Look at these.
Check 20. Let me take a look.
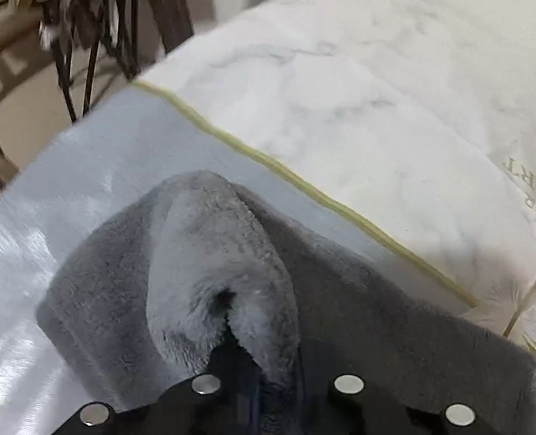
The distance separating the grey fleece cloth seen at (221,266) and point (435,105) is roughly 0.259 meters.
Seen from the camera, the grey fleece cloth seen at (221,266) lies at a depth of 0.099 meters.
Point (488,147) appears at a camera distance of 0.261 meters.
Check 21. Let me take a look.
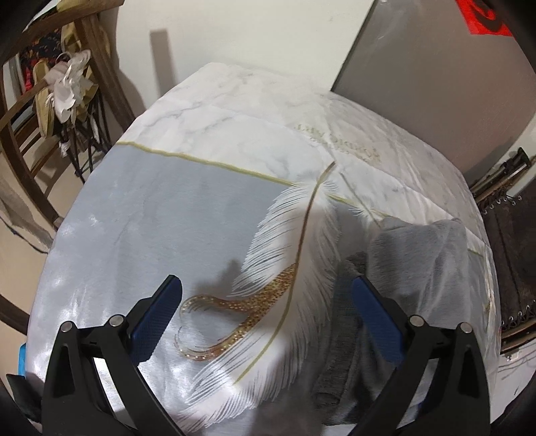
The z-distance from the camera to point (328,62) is 0.413 meters.
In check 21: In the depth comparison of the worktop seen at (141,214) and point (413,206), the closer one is the worktop seen at (141,214).
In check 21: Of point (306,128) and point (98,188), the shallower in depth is point (98,188).
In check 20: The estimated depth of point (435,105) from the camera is 0.273 meters.
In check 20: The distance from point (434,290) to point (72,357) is 0.189 meters.
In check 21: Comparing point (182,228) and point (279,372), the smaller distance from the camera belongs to point (279,372).
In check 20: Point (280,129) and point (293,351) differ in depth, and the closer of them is point (293,351).
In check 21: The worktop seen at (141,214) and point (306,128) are 0.299 meters apart.
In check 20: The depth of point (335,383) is 0.076 meters.
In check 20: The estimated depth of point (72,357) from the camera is 0.132 meters.
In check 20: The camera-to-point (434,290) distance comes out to 0.183 meters.
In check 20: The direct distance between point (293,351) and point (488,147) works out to 0.266 meters.
